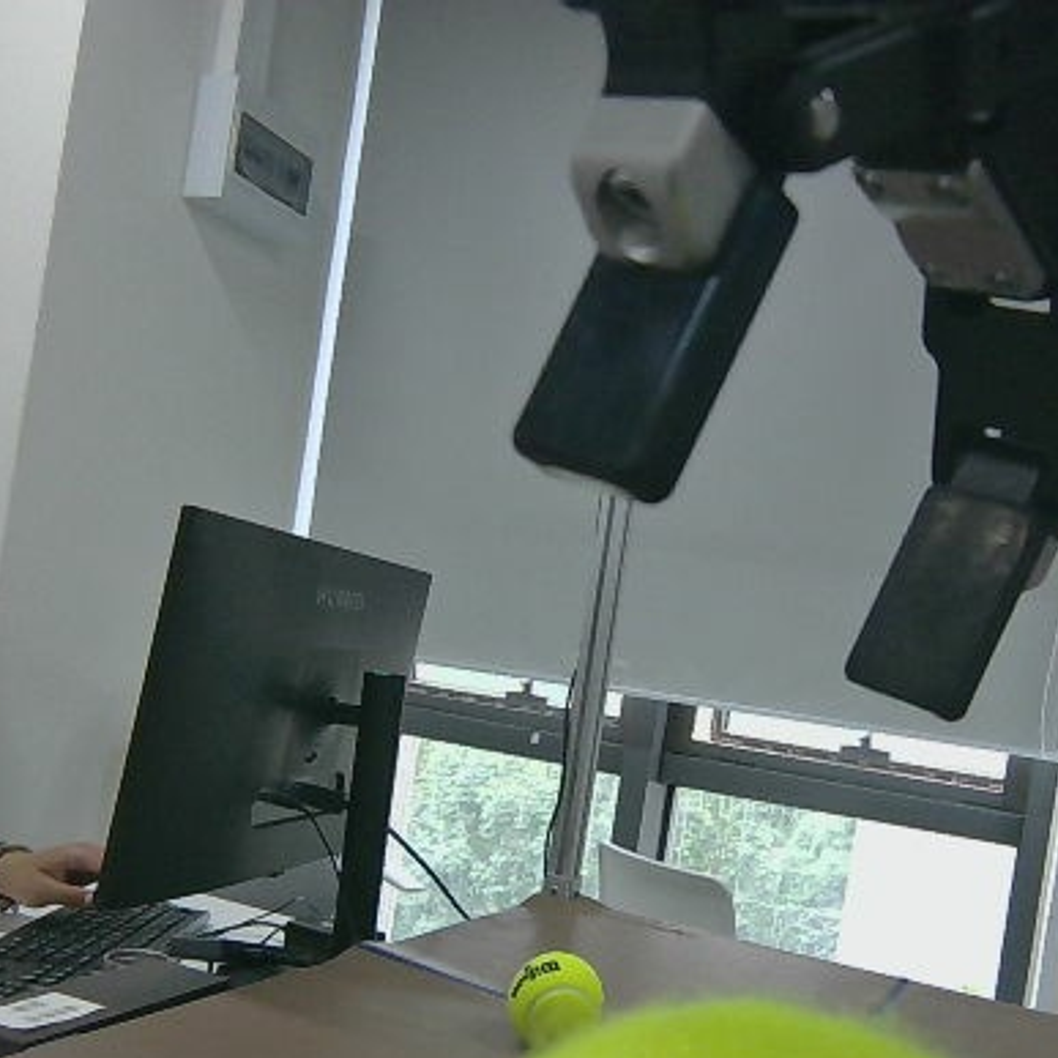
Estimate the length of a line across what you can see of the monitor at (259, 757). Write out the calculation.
True span ≈ 30.9 cm
Edge pixels: (240, 880), (296, 537)
Apparent span = √((296 - 240)² + (880 - 537)²) = 348 px
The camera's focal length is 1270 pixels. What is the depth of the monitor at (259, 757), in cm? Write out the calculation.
Distance = focal length × true span / apparent span = 1270 × 30.9 / 348 = 112.8 cm
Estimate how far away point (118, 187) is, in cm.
220.1
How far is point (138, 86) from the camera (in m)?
2.21
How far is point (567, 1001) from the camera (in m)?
0.87
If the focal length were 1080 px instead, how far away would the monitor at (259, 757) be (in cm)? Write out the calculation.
Distance = focal length × true span / apparent span = 1080 × 30.9 / 348 = 95.9 cm
